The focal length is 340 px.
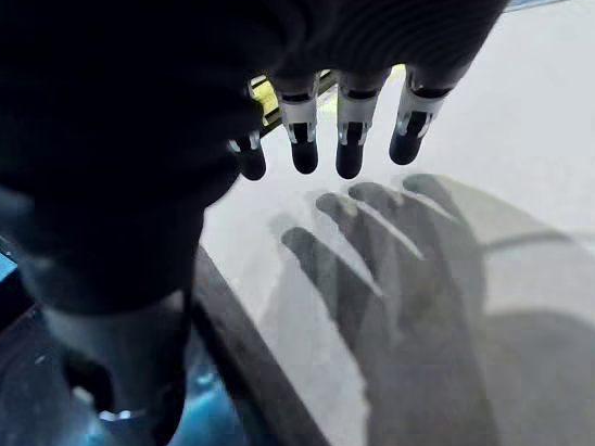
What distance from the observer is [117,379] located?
76 millimetres

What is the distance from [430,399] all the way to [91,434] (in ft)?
0.45

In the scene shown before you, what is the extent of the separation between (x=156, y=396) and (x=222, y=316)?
6.3 centimetres

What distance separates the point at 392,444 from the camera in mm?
86

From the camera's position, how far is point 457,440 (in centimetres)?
7.9

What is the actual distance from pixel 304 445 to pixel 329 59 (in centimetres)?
10.6

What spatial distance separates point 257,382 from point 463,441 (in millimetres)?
71

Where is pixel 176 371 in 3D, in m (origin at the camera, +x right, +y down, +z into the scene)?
(-0.031, 0.038, 0.088)

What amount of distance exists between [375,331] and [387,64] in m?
0.08

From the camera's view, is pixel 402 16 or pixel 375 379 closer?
pixel 402 16

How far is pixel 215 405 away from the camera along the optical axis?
4.77 inches

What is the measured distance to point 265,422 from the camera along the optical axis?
0.382ft

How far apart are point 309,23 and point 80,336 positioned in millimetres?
74

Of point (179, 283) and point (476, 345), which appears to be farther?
point (476, 345)

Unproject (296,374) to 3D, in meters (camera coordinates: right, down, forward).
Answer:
(0.000, 0.053, 0.120)

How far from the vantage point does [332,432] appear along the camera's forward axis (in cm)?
9.8

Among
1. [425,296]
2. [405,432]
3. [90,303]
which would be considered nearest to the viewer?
[90,303]

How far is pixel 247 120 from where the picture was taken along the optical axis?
0.06 metres

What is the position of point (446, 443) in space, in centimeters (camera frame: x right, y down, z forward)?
(3.4, 5.1, 8.0)

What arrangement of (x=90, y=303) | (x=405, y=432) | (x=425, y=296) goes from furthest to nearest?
(x=425, y=296)
(x=405, y=432)
(x=90, y=303)

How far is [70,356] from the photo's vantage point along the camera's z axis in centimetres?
7.2

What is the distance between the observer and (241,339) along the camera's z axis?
0.14 metres

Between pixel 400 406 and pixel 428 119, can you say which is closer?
pixel 400 406
